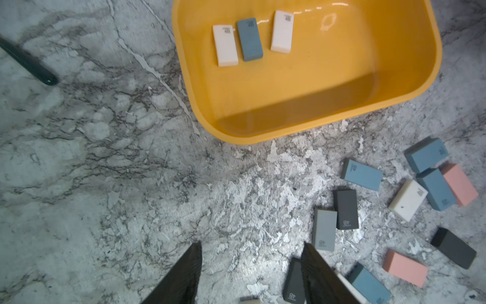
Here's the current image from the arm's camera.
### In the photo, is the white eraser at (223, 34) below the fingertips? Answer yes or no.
No.

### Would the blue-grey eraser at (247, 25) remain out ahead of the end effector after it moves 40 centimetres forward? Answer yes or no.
No.

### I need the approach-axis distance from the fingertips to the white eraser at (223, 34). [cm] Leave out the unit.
18.3

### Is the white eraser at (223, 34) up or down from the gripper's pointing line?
up

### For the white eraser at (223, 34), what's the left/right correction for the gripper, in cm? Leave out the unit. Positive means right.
-3.0

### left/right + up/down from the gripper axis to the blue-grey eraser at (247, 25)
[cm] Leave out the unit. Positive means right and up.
(-0.1, 12.6)

